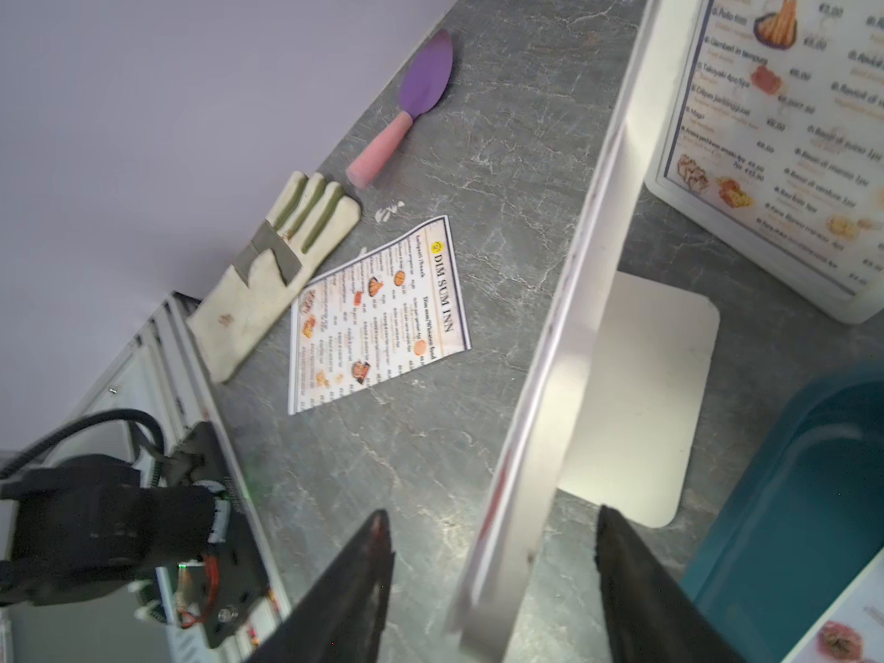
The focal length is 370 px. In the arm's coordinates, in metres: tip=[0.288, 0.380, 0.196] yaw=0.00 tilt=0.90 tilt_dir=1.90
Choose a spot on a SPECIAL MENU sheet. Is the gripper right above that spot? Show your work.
SPECIAL MENU sheet: at (848, 106)
Going straight down, the gripper lands at: (593, 500)
Offset right in the picture ≈ 0.144 m
Offset up in the picture ≈ 0.163 m
Picture right, in the arm's axes = (cos(yaw), sin(yaw)) = (cos(0.00), sin(0.00)) = (1.000, 0.000)
Picture up, in the arm's axes = (-sin(yaw), cos(yaw)) = (0.000, 1.000)
Move = offset right × picture right + offset up × picture up = 0.144 × (1.000, 0.000) + 0.163 × (0.000, 1.000) = (0.144, 0.163) m
Target = tip + move = (0.288, 0.380) + (0.144, 0.163) = (0.432, 0.543) m
Length of the move = √(0.144² + 0.163²) = 0.217 m
Lined up (within 0.02 m)? 0.217 ≥ 0.02, so no
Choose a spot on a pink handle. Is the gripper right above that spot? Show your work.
Pink handle: at (365, 167)
Going straight down, the gripper lands at: (593, 500)
Offset right in the picture ≈ -0.209 m
Offset up in the picture ≈ 0.304 m
Picture right, in the arm's axes = (cos(yaw), sin(yaw)) = (cos(0.00), sin(0.00)) = (1.000, 0.000)
Picture up, in the arm's axes = (-sin(yaw), cos(yaw)) = (0.000, 1.000)
Move = offset right × picture right + offset up × picture up = -0.209 × (1.000, 0.000) + 0.304 × (0.000, 1.000) = (-0.209, 0.304) m
Target = tip + move = (0.288, 0.380) + (-0.209, 0.304) = (0.079, 0.684) m
Length of the move = √((-0.209)² + 0.304²) = 0.369 m
Lined up (within 0.02 m)? 0.369 ≥ 0.02, so no
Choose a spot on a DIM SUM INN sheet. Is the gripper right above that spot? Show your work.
DIM SUM INN sheet: at (376, 316)
Going straight down, the gripper lands at: (593, 500)
Offset right in the picture ≈ -0.199 m
Offset up in the picture ≈ 0.153 m
Picture right, in the arm's axes = (cos(yaw), sin(yaw)) = (cos(0.00), sin(0.00)) = (1.000, 0.000)
Picture up, in the arm's axes = (-sin(yaw), cos(yaw)) = (0.000, 1.000)
Move = offset right × picture right + offset up × picture up = -0.199 × (1.000, 0.000) + 0.153 × (0.000, 1.000) = (-0.199, 0.153) m
Target = tip + move = (0.288, 0.380) + (-0.199, 0.153) = (0.089, 0.533) m
Length of the move = √((-0.199)² + 0.153²) = 0.251 m
Lined up (within 0.02 m)? 0.251 ≥ 0.02, so no
